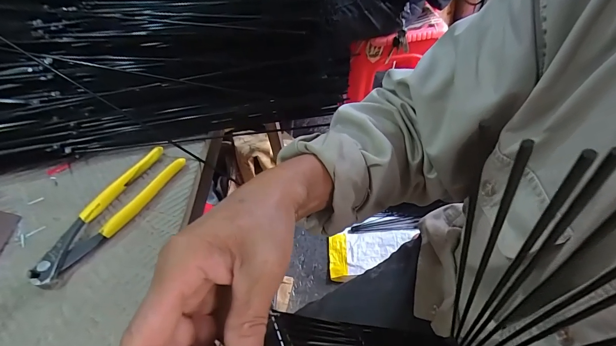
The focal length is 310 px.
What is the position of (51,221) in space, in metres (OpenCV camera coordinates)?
(-0.265, 0.050, 0.326)

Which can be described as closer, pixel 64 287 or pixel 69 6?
pixel 64 287

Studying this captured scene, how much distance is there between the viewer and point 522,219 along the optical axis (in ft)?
0.715

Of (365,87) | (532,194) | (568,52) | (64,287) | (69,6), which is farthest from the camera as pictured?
(365,87)

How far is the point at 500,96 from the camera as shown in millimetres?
213

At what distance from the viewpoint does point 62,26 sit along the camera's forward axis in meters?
0.380

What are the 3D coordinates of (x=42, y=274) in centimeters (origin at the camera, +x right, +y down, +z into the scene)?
(-23.2, 8.9, 27.5)

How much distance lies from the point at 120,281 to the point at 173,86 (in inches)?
8.52

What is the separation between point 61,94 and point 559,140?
18.90 inches

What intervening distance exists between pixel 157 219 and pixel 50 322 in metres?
0.114

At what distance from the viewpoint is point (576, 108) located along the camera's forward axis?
18.4cm

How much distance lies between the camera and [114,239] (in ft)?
0.996

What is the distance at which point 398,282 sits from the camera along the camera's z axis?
41.6 centimetres

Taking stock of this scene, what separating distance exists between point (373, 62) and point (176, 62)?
809 mm

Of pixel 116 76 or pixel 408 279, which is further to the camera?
pixel 408 279

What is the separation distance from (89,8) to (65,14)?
30 mm

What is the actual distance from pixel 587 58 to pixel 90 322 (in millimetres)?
394

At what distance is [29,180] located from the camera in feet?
1.188

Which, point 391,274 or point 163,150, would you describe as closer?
point 163,150

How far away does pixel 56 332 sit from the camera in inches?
10.12

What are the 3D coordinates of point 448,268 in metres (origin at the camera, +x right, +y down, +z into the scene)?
(0.179, 0.122, 0.401)

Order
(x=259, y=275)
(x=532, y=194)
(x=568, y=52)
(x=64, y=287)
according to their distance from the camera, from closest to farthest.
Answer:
(x=259, y=275) → (x=568, y=52) → (x=532, y=194) → (x=64, y=287)

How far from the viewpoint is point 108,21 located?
0.382 m
